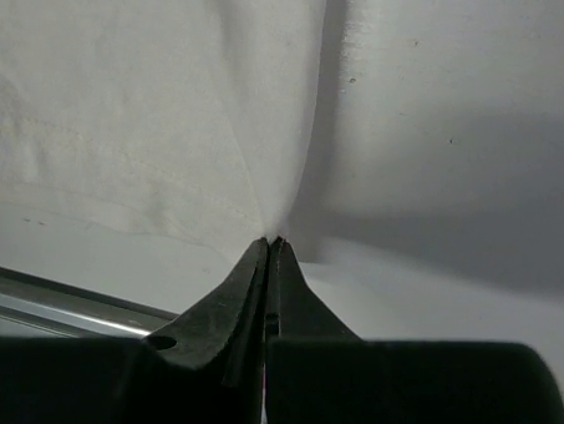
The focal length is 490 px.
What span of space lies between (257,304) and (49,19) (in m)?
0.117

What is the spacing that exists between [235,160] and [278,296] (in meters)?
0.068

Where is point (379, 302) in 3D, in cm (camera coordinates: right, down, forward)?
(3.4, 3.1, 17.1)

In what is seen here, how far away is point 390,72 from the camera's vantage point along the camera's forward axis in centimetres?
12.7

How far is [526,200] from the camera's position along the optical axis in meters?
0.134

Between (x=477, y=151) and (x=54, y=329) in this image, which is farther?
(x=54, y=329)

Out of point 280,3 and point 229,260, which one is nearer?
point 280,3

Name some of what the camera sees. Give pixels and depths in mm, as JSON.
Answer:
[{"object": "stitched hem", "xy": [74, 137], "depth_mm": 174}]

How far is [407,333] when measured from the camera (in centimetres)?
17.5

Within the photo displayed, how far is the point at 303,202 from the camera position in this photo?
0.519ft

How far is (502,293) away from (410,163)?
5.3cm

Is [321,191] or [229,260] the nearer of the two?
[321,191]

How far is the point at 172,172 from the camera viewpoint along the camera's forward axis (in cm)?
16.9

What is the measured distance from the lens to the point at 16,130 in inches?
7.15

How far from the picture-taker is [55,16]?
0.149 metres

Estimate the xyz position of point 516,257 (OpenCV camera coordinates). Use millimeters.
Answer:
(69, 13, 144)

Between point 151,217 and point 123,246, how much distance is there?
0.024 metres

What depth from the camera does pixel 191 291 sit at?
0.656 feet
